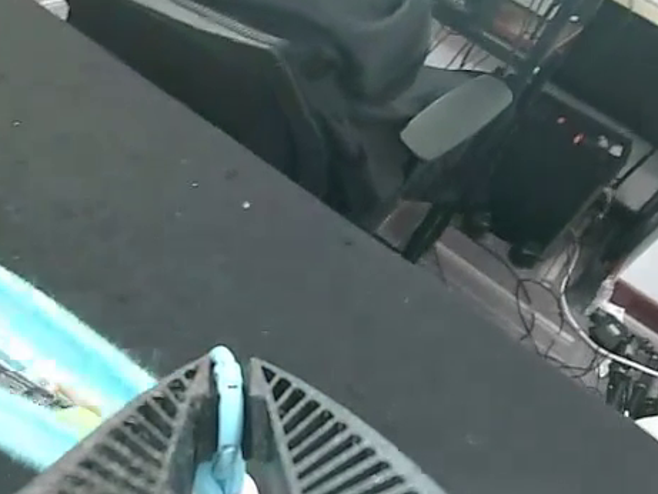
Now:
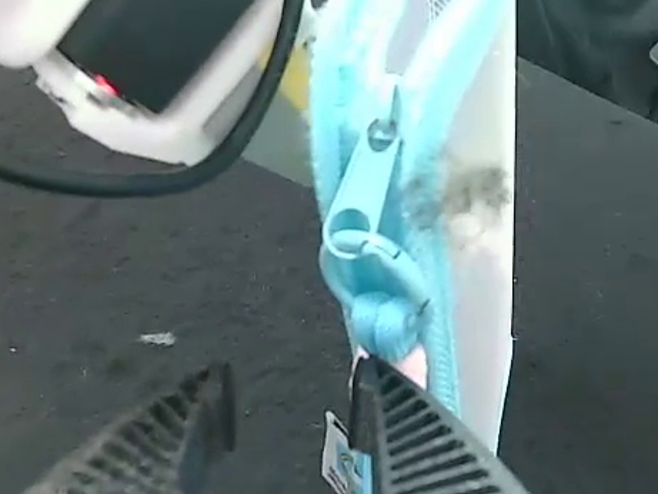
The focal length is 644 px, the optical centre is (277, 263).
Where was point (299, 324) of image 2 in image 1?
out of view
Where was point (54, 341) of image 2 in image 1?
out of view
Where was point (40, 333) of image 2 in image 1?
out of view
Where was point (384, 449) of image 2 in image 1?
on the gripper
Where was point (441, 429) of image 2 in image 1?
on the gripper
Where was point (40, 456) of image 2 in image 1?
out of view
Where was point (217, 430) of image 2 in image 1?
on the gripper
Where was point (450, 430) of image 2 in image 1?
on the gripper
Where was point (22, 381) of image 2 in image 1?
out of view
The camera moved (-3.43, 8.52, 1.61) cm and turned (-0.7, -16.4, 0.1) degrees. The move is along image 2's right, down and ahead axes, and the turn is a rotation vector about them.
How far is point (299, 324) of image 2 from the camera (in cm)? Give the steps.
In image 1: out of view, so can't triangulate
Estimated depth ≈ 30.6 cm
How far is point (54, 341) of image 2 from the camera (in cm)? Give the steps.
In image 1: out of view, so can't triangulate
Estimated depth ≈ 29.9 cm
